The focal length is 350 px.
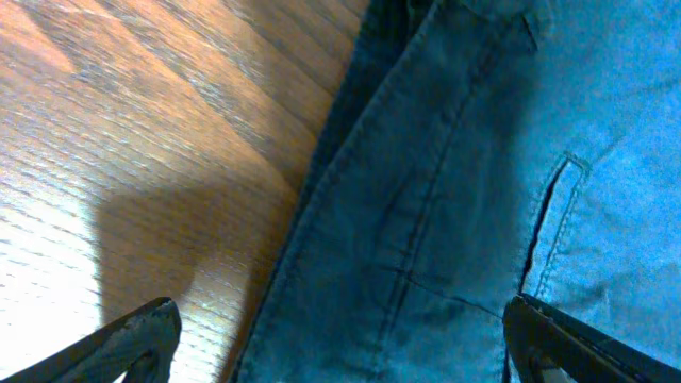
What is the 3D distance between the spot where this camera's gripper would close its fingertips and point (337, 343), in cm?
4.2

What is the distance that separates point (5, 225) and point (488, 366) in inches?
7.19

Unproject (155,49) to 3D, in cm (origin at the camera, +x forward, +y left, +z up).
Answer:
(10.3, 5.7, 4.3)

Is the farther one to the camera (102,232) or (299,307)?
(299,307)

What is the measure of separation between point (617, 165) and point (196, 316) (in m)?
0.210

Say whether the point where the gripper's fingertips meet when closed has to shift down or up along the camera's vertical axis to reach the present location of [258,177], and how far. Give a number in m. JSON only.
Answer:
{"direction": "up", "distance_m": 0.039}

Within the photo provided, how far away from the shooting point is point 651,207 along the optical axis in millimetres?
191

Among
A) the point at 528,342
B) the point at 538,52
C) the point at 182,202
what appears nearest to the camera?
the point at 528,342

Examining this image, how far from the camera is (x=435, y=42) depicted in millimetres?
138

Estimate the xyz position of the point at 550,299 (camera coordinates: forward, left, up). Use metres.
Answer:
(0.168, -0.101, -0.053)

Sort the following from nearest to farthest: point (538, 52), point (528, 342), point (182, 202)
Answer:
1. point (528, 342)
2. point (182, 202)
3. point (538, 52)

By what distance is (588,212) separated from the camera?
174 millimetres

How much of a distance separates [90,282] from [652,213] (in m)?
0.264

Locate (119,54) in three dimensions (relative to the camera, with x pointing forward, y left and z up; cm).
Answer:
(10.0, 6.5, 4.0)

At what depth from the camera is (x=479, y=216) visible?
0.149 m

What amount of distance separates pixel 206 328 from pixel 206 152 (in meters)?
0.057

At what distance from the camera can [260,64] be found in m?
0.114

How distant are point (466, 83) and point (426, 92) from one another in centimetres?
2.1

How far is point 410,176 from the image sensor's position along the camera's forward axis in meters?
0.138

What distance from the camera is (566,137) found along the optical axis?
0.543 feet

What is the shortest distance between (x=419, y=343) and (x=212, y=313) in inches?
3.25

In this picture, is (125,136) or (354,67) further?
(354,67)

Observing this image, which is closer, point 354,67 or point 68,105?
point 68,105

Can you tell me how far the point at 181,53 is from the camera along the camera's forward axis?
0.347ft

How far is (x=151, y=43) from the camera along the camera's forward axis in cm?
10.3

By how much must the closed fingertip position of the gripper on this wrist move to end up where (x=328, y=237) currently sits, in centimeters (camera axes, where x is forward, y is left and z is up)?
(3.1, 0.5, 1.7)

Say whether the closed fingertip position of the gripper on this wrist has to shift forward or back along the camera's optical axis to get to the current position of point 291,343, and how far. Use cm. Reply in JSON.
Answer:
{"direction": "forward", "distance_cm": 2.8}
